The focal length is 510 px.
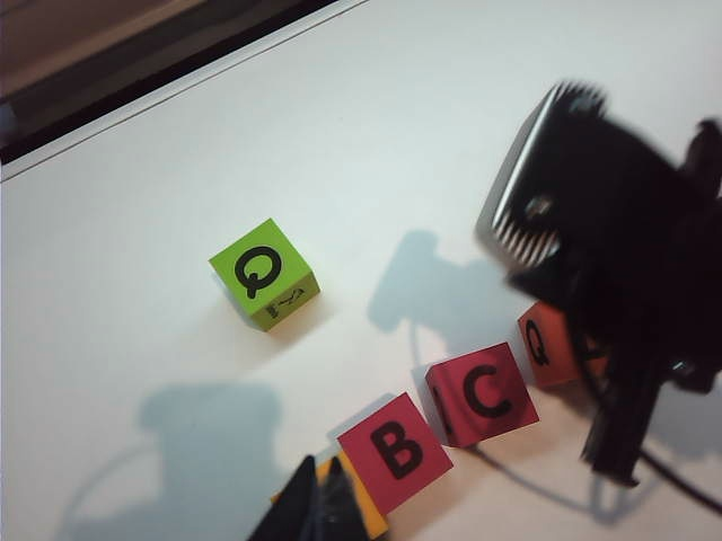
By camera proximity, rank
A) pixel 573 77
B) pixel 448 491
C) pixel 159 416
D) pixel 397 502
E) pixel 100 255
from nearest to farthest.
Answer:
pixel 397 502, pixel 448 491, pixel 159 416, pixel 100 255, pixel 573 77

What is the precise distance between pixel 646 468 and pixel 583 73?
12.51 inches

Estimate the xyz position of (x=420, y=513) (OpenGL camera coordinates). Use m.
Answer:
(0.032, -0.159, -0.338)

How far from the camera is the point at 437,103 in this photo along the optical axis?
0.439 meters

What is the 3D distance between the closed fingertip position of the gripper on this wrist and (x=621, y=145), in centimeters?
15.0

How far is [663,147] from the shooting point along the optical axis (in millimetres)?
417

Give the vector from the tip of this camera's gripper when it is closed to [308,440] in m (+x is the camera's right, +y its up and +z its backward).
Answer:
(-0.034, -0.079, -0.261)

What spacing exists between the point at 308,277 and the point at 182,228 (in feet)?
0.430

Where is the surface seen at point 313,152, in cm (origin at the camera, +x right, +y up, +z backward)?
(-4.8, 10.0, -42.8)

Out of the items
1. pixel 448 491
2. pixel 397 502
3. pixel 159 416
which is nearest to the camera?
pixel 397 502

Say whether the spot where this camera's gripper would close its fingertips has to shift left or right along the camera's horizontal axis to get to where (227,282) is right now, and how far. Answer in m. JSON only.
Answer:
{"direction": "left", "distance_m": 0.086}

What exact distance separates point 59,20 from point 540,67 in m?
0.423

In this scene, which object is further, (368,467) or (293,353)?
(293,353)

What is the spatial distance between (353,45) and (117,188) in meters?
0.239

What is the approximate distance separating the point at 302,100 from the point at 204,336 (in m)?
0.217

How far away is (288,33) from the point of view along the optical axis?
469 mm

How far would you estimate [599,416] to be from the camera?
0.206m

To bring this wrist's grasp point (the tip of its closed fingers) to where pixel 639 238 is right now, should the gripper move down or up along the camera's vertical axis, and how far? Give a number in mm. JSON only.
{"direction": "up", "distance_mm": 50}

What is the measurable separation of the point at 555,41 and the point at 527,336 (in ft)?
0.895

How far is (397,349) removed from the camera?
37.3 cm

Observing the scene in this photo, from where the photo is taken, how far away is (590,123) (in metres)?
0.178

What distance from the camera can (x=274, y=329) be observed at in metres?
0.381

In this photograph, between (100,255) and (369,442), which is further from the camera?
(100,255)

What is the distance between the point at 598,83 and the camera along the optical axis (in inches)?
17.29

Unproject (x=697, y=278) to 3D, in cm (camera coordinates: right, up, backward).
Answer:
(11.4, -0.2, -18.0)

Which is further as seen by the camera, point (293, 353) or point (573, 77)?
point (573, 77)

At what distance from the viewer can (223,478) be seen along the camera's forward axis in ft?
1.147
